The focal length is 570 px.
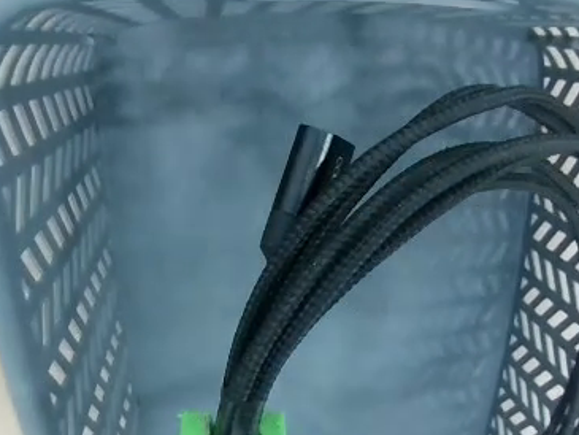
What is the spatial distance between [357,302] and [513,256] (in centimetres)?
8.5

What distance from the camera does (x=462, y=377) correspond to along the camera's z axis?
0.996 ft

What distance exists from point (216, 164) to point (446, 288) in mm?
130

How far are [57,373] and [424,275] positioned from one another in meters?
0.183

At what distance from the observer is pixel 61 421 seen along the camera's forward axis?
153mm

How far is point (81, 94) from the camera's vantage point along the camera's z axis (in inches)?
8.07

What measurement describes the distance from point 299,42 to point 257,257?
0.322ft

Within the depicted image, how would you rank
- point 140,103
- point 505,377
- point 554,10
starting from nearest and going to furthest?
1. point 554,10
2. point 140,103
3. point 505,377

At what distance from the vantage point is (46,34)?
0.146m

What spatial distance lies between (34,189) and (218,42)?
0.109 m

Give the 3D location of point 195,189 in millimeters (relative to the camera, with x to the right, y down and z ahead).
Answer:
(-41, -12, 249)

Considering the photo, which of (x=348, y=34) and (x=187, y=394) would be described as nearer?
(x=348, y=34)

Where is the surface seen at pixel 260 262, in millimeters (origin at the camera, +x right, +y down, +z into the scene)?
(-13, 21, 264)

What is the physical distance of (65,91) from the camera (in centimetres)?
18.4

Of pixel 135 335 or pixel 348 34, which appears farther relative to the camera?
pixel 135 335

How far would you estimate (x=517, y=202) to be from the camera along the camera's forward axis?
273mm

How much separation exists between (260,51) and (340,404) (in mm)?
185

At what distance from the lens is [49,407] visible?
14.6cm

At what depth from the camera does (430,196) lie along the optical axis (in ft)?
0.385

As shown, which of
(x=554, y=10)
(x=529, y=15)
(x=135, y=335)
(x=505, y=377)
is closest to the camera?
(x=554, y=10)

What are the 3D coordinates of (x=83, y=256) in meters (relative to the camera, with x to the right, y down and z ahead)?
(-0.075, 0.013, 0.200)

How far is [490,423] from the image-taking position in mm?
316
